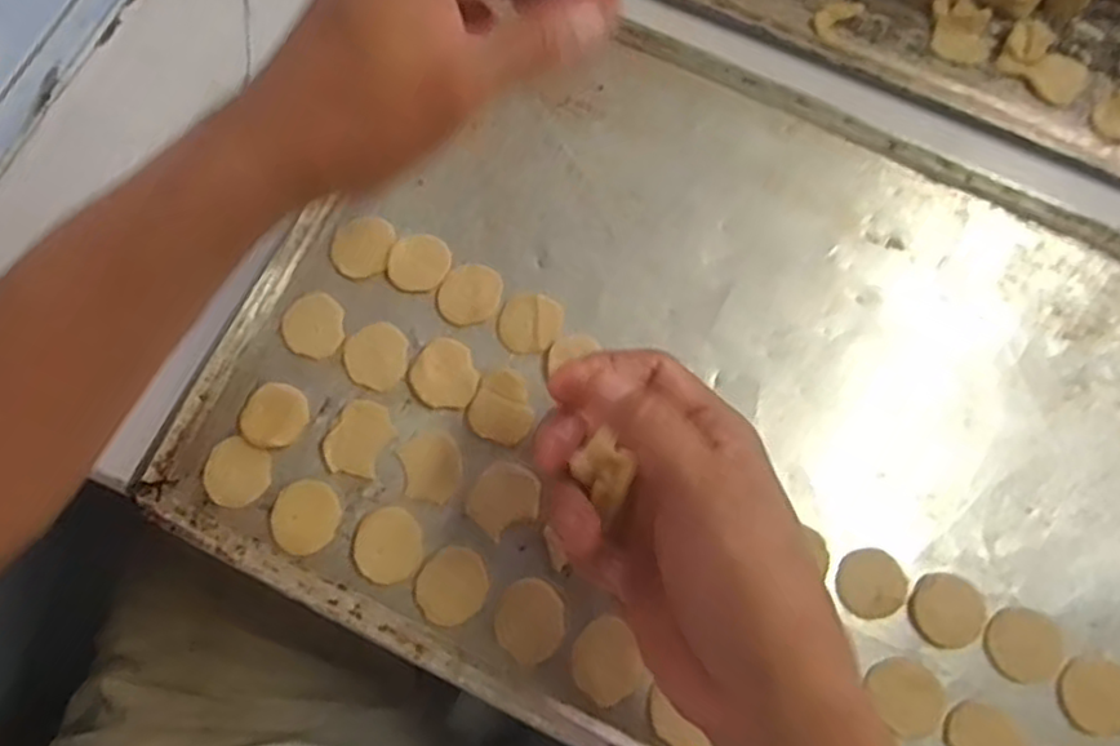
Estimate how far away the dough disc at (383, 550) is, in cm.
35.5
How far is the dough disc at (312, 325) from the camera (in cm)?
38.3
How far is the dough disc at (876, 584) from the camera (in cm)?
35.6
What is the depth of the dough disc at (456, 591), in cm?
35.0
